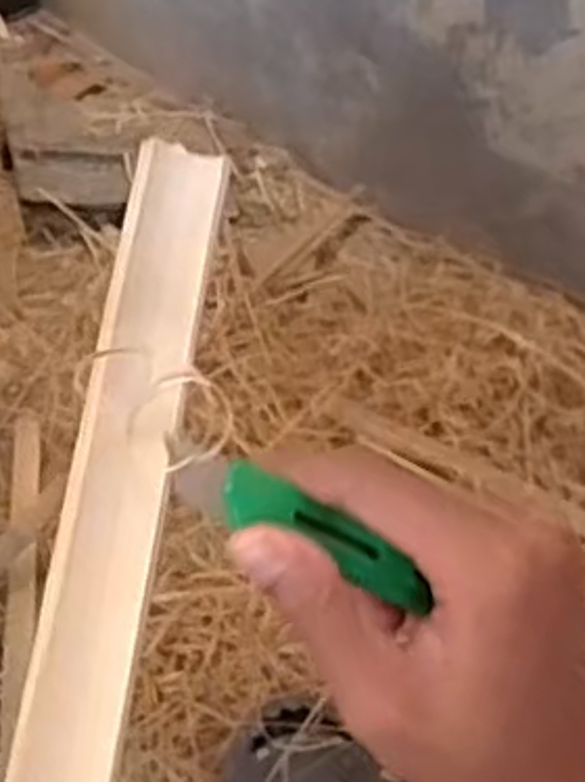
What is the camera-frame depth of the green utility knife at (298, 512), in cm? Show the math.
Edge pixels: (172, 462), (432, 591)
Real size across the line of sight: about 8.8 cm
Size in pixels = sqrt((432 - 172)^2 + (591 - 462)^2) = 290 px
Focal length: about 1200 px
Distance from the camera = focal length * real size / size in pixels = 1200 * 8.8 / 290 = 36.4 cm
